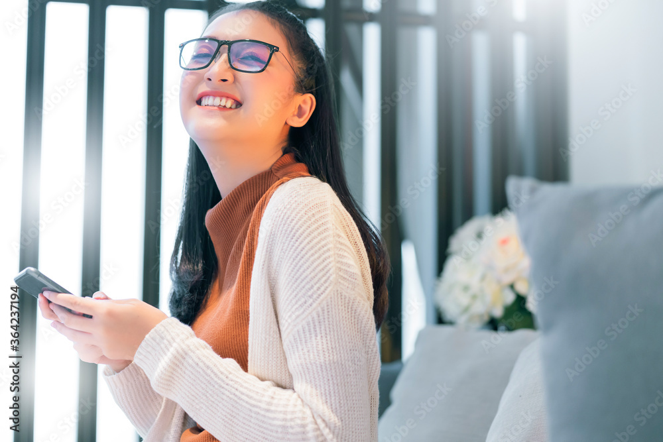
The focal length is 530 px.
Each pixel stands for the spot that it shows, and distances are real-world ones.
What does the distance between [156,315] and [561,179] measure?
6.85ft

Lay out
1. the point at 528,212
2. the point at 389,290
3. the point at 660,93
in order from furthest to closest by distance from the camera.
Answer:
the point at 389,290, the point at 660,93, the point at 528,212

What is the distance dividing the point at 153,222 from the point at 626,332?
172 cm

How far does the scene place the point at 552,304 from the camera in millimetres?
493

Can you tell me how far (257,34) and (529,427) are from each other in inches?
31.3

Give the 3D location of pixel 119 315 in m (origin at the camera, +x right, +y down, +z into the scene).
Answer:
(-0.32, 0.14, 0.80)

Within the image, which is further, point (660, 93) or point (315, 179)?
point (660, 93)

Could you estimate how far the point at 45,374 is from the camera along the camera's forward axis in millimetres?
1827

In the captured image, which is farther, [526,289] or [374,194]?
[374,194]

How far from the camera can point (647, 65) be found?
1714mm

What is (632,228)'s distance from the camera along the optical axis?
0.47 meters

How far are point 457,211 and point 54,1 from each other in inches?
69.6

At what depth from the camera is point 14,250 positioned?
1.81 meters

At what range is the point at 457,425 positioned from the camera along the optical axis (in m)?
1.19

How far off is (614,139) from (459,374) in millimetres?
1155

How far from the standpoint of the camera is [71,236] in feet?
6.18

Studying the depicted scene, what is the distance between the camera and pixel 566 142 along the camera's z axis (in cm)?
238

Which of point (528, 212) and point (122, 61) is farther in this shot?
point (122, 61)

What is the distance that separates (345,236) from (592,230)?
39 centimetres

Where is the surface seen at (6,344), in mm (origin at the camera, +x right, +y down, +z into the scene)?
(-1077, 409, 1764)

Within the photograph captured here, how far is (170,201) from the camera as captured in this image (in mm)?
1943

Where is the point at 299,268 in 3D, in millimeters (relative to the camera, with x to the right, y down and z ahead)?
(-45, 66, 745)

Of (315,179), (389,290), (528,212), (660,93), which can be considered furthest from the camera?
(389,290)
